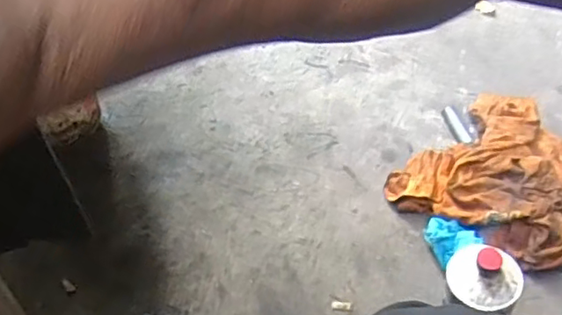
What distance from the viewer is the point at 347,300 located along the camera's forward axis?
87.2 centimetres

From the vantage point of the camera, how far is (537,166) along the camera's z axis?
0.949 m

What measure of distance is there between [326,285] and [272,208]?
0.174 meters

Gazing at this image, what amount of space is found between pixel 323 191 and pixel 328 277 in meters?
0.167

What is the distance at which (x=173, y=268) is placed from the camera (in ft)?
3.110

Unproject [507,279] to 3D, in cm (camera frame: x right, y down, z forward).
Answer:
(25.8, 13.9, 66.7)

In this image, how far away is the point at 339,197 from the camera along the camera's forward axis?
3.312 ft

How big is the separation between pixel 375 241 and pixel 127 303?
14.95 inches

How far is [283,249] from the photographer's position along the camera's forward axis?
0.954 meters

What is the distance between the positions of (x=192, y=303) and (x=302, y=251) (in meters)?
0.183

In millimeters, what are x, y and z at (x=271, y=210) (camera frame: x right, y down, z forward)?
(-12, 87, 1007)

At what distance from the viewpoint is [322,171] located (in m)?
1.049

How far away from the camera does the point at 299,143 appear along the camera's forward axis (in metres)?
1.095

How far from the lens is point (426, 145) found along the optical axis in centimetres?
106.2

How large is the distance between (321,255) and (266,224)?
0.347 ft

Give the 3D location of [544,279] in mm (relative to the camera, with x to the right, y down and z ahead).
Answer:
(390, 180, 860)

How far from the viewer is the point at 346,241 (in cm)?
95.2

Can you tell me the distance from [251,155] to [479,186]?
1.305ft
